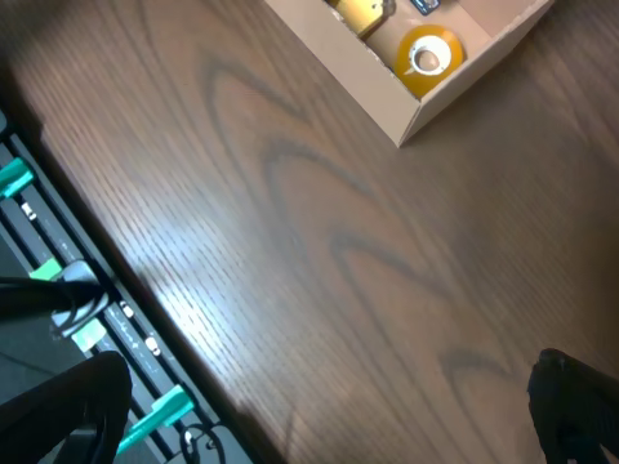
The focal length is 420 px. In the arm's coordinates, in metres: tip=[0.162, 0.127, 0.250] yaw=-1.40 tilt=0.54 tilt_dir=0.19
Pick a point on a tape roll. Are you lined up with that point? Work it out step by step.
Tape roll: pixel (432, 53)
Going straight down, the gripper lands at: (328, 304)
Offset right in the picture ≈ 0.088 m
Offset up in the picture ≈ 0.214 m
Picture right, in the arm's axes = (cos(yaw), sin(yaw)) = (cos(-1.40), sin(-1.40)) = (0.170, -0.985)
Picture up, in the arm's axes = (-sin(yaw), cos(yaw)) = (0.985, 0.170)
Move = offset right × picture right + offset up × picture up = 0.088 × (0.170, -0.985) + 0.214 × (0.985, 0.170) = (0.226, -0.050) m
New position = tip + move = (0.162, 0.127) + (0.226, -0.050) = (0.388, 0.077) m
Distance to move = √(0.226² + (-0.050)²) = 0.231 m
Lined up (within 0.02 m)? 0.231 ≥ 0.02, so no
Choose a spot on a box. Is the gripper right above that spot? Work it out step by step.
Box: pixel (489, 23)
Going straight down, the gripper lands at: (328, 304)
Offset right in the picture ≈ 0.141 m
Offset up in the picture ≈ 0.249 m
Picture right, in the arm's axes = (cos(yaw), sin(yaw)) = (cos(-1.40), sin(-1.40)) = (0.170, -0.985)
Picture up, in the arm's axes = (-sin(yaw), cos(yaw)) = (0.985, 0.170)
Move = offset right × picture right + offset up × picture up = 0.141 × (0.170, -0.985) + 0.249 × (0.985, 0.170) = (0.269, -0.097) m
New position = tip + move = (0.162, 0.127) + (0.269, -0.097) = (0.431, 0.030) m
Distance to move = √(0.269² + (-0.097)²) = 0.286 m
Lined up (within 0.02 m)? 0.286 ≥ 0.02, so no
